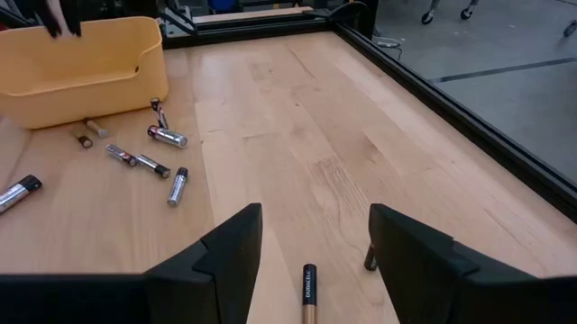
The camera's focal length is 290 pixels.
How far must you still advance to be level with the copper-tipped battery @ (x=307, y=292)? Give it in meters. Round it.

0.07 m.

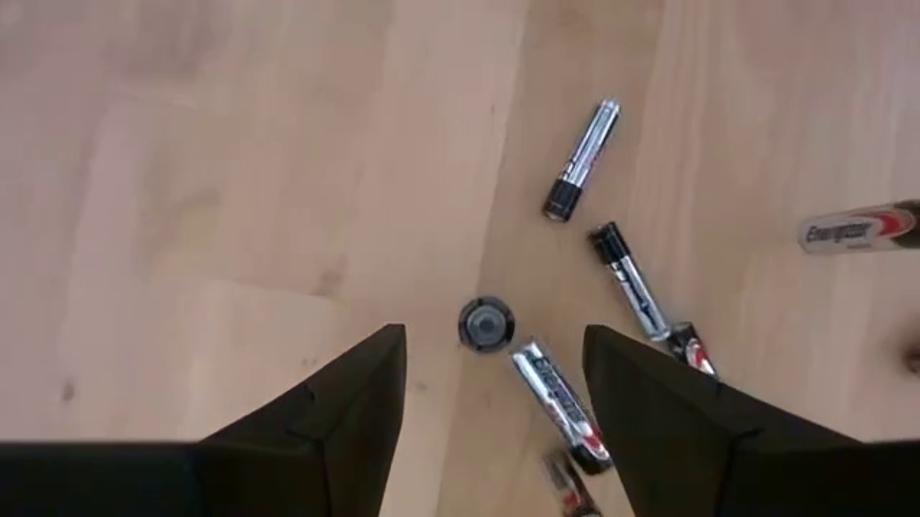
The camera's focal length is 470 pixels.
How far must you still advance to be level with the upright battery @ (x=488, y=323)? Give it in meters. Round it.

0.04 m.

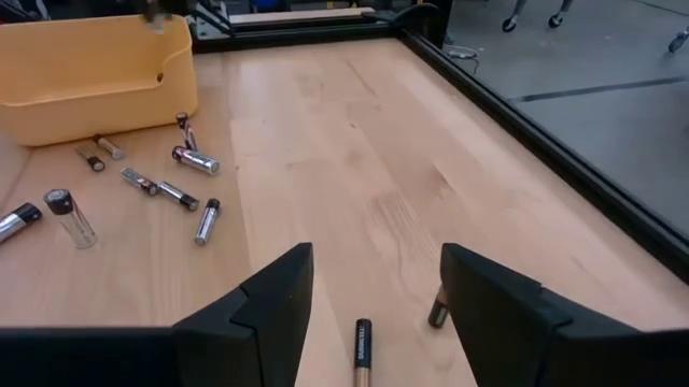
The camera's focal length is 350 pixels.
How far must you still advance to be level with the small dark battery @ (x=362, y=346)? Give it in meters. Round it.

0.07 m.

